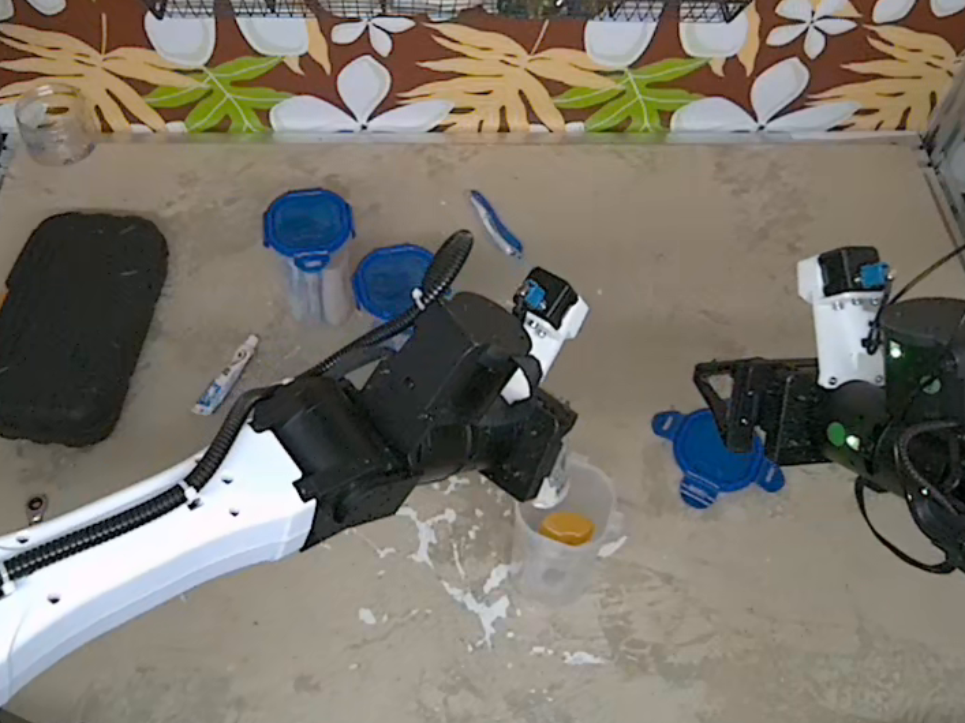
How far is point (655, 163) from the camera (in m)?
1.211
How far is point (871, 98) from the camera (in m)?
1.228
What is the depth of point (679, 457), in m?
0.966
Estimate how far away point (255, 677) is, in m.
0.848
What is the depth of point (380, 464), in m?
0.551
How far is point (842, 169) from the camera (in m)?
1.222
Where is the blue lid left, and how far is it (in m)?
(307, 227), 0.978 m
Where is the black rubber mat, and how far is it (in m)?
(67, 269), 1.033 m
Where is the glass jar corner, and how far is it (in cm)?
(58, 123), 123.7 cm
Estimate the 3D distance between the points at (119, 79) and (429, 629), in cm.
73.2
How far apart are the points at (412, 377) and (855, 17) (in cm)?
82.2
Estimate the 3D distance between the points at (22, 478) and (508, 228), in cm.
57.2
